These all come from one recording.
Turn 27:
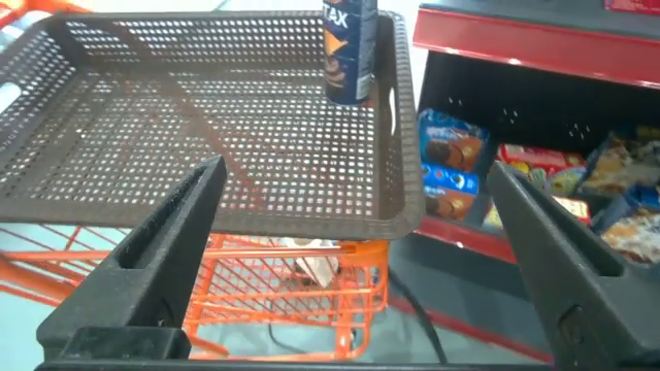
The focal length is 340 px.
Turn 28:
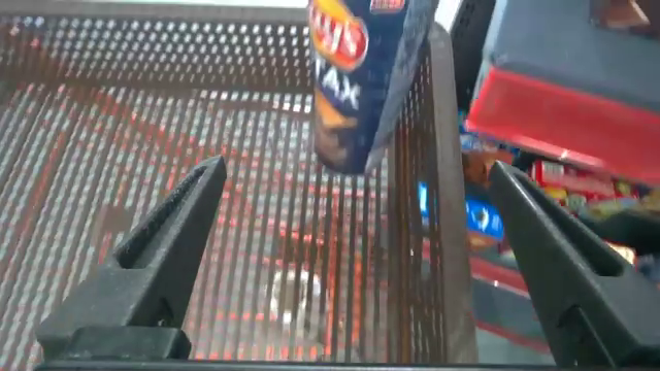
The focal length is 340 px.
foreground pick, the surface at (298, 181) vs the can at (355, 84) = the can at (355, 84)
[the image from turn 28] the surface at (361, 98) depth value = 19cm
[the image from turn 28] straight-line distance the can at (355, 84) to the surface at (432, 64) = 10cm
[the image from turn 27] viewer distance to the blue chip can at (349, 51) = 38cm
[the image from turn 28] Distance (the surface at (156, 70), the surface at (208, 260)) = 20cm
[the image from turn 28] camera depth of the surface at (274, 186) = 30cm
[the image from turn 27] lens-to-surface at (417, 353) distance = 99cm
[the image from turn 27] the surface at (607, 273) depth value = 8cm
